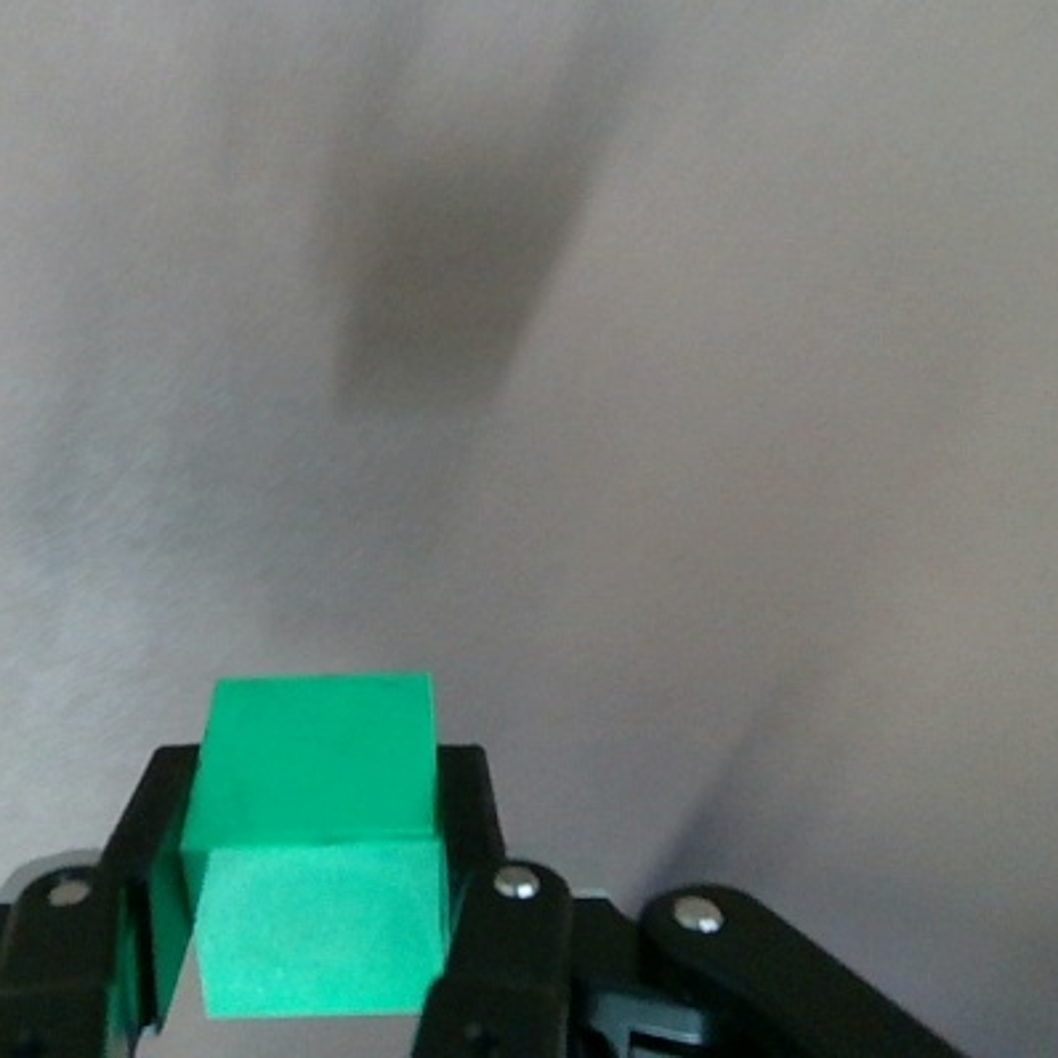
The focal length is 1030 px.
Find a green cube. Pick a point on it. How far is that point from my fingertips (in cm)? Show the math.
Where the fingertips would meet: pixel (319, 798), depth ≈ 16.4 cm
Green cube: pixel (315, 849), depth ≈ 13.3 cm
Forward = object depth − fingertip depth = 13.3 − 16.4 = -3.1 cm
Right of the fingertips ≈ 0.1 cm
Down from the fingertips ≈ -0.4 cm
Distance = √(forward² + right² + down²) = √((-3.1)² + 0.1² + (-0.4)²) = 3.1 cm
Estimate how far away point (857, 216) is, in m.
0.219
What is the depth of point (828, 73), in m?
0.205
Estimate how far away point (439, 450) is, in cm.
23.6
